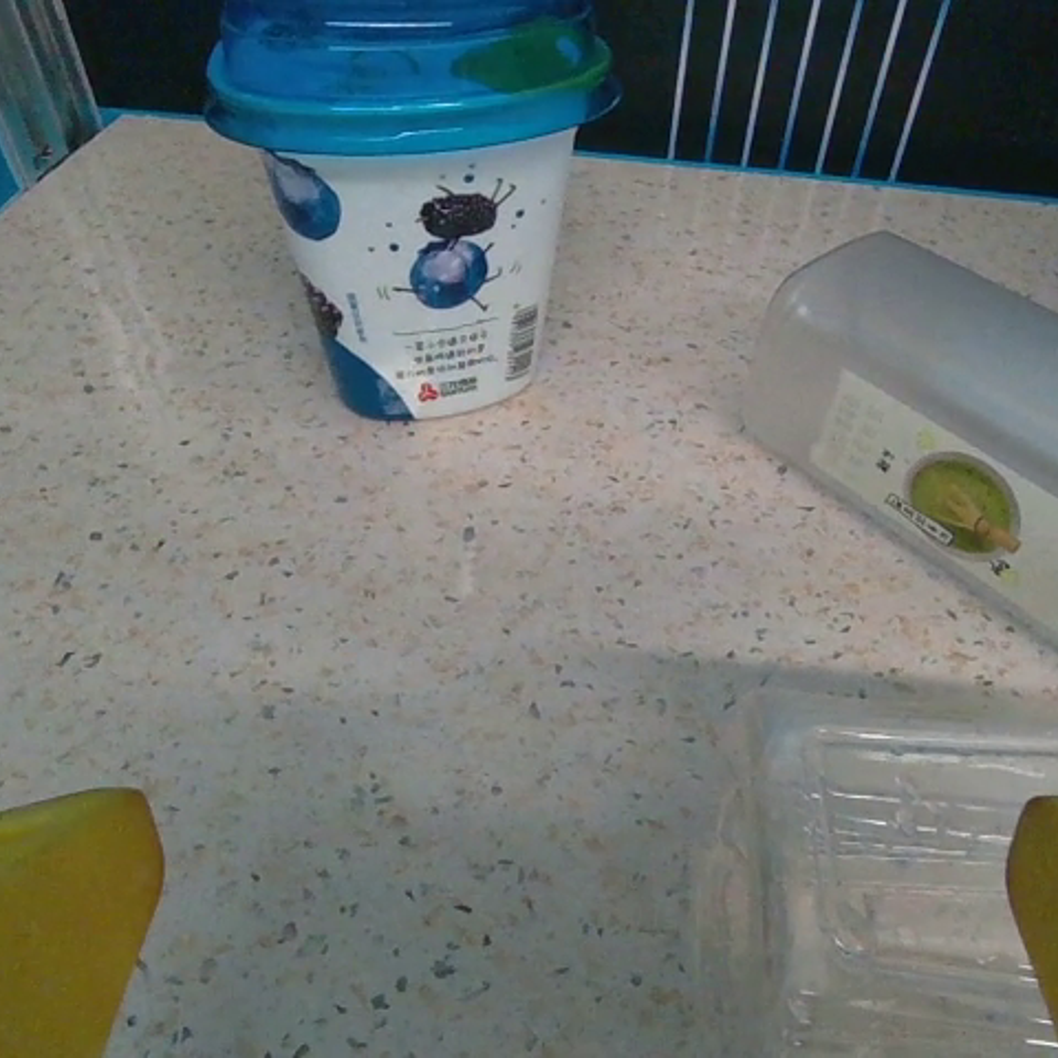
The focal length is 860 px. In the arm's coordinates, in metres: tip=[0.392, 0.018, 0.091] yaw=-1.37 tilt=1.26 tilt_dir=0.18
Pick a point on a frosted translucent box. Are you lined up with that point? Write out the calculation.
Frosted translucent box: at (1012, 463)
Going straight down, the gripper lands at: (550, 1045)
Error right in the picture: about 0.099 m
Error up in the picture: about 0.107 m
Picture right, in the arm's axes = (cos(yaw), sin(yaw)) = (cos(-1.37), sin(-1.37)) = (0.199, -0.980)
Picture up, in the arm's axes = (-sin(yaw), cos(yaw)) = (0.980, 0.199)
Move = error right * picture right + error up * picture up = 0.099 * (0.199, -0.980) + 0.107 * (0.980, 0.199) = (0.125, -0.076) m
New position = tip + move = (0.392, 0.018) + (0.125, -0.076) = (0.517, -0.058) m
Length of the move = sqrt(0.125^2 + (-0.076)^2) = 0.146 m
Lined up (within 0.02 m)? 0.146 >= 0.02, so no
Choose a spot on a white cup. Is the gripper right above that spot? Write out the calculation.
White cup: at (417, 221)
Going straight down, the gripper lands at: (550, 1045)
Error right in the picture: about -0.041 m
Error up in the picture: about 0.156 m
Picture right, in the arm's axes = (cos(yaw), sin(yaw)) = (cos(-1.37), sin(-1.37)) = (0.199, -0.980)
Picture up, in the arm's axes = (-sin(yaw), cos(yaw)) = (0.980, 0.199)
Move = error right * picture right + error up * picture up = -0.041 * (0.199, -0.980) + 0.156 * (0.980, 0.199) = (0.145, 0.071) m
New position = tip + move = (0.392, 0.018) + (0.145, 0.071) = (0.537, 0.089) m
Length of the move = sqrt(0.145^2 + 0.071^2) = 0.161 m
Lined up (within 0.02 m)? 0.161 >= 0.02, so no
